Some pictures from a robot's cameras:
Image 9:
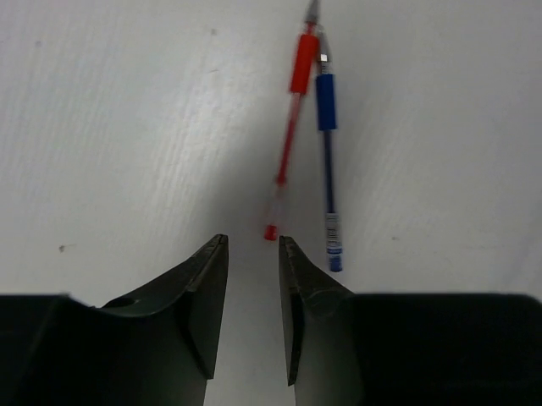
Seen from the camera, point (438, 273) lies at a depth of 21.1 centimetres.
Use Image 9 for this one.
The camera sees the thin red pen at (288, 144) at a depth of 18.9 centimetres.
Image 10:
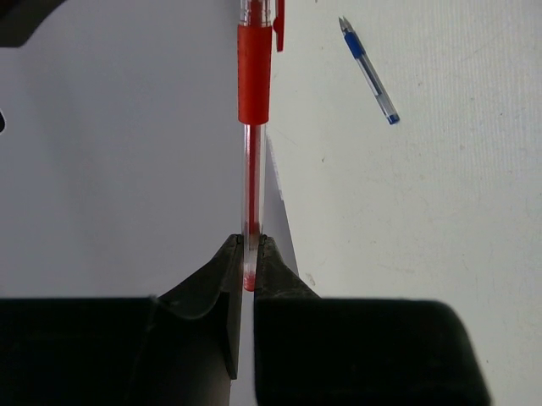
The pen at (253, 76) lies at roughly 9.9 centimetres from the camera.
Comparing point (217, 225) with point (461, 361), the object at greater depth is point (217, 225).
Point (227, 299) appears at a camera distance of 8.0 centimetres.
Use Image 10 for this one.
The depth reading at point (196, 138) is 61.4 centimetres.
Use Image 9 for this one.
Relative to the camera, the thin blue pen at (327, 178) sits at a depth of 19.4 centimetres.
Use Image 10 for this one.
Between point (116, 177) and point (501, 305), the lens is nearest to point (501, 305).
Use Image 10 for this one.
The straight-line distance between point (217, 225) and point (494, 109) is 49.1 centimetres.
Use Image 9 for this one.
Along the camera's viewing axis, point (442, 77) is 18.6 centimetres out.
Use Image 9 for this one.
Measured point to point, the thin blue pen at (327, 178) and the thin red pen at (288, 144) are 3.0 centimetres apart.
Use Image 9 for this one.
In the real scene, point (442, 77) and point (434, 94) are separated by 1.0 centimetres, point to point.
